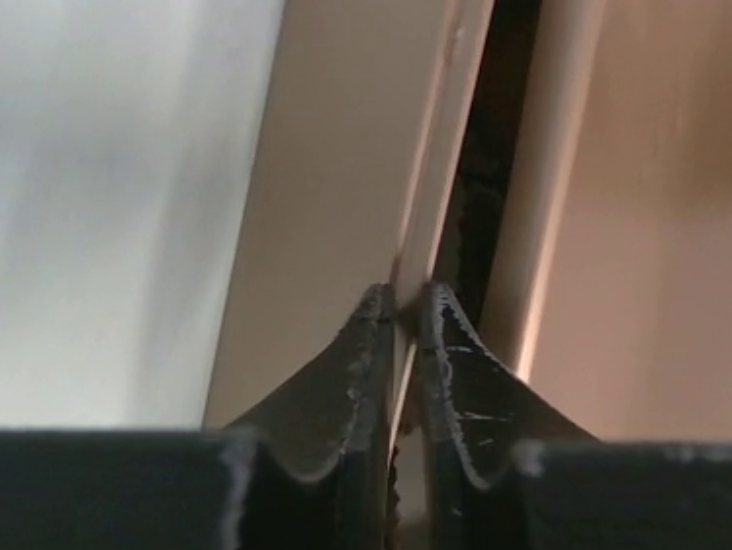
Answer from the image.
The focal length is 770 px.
- Compare the depth of the point at column 680, row 288 and the point at column 147, row 161; which is closer to the camera?
= point at column 147, row 161
- Between the point at column 368, row 98 and the point at column 359, row 220, what's the distance (millimeters)? Number only.
= 25
- I want to know how far the point at column 255, row 388 is from the point at column 147, row 161. Give it in millimeters. Number only.
= 57
- camera to the point at column 359, row 220 distance pls
Give it in millimeters. Number only.
= 153
- If you measured from the camera, would the point at column 703, row 349 or the point at column 312, row 396 be closer?
= point at column 312, row 396
